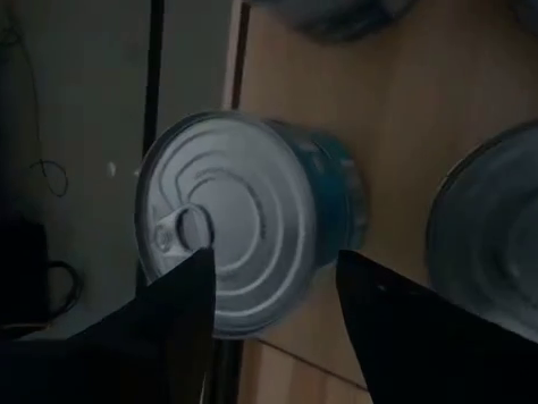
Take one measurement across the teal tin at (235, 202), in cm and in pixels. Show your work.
Real size: about 7.7 cm
Edge pixels: (167, 132), (310, 279)
Size in the image = sqrt((310 - 167)^2 + (279 - 132)^2) = 205 px
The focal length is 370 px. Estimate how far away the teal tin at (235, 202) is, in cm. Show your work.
Distance from the camera = focal length * real size / size in the image = 370 * 7.7 / 205 = 13.9 cm
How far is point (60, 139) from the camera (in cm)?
185.1
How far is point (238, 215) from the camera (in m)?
0.130
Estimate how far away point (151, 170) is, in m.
0.148
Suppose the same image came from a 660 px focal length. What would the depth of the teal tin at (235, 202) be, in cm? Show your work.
Distance from the camera = focal length * real size / size in the image = 660 * 7.7 / 205 = 24.8 cm
